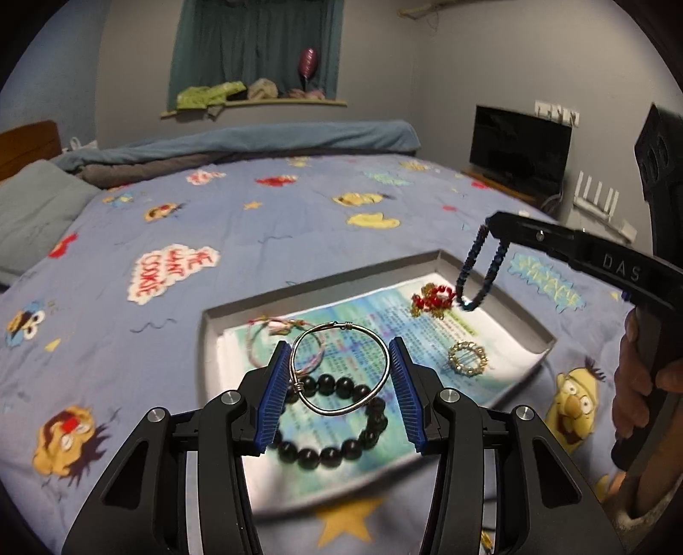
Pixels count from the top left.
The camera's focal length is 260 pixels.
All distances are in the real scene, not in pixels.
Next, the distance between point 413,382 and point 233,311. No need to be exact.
About 20 centimeters.
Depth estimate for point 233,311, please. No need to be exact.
About 24 centimeters.
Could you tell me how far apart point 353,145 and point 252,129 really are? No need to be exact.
About 47 centimeters.
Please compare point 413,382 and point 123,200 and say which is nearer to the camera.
Point 413,382.
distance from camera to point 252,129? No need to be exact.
About 97 centimeters.
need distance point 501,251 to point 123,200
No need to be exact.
About 93 centimeters.
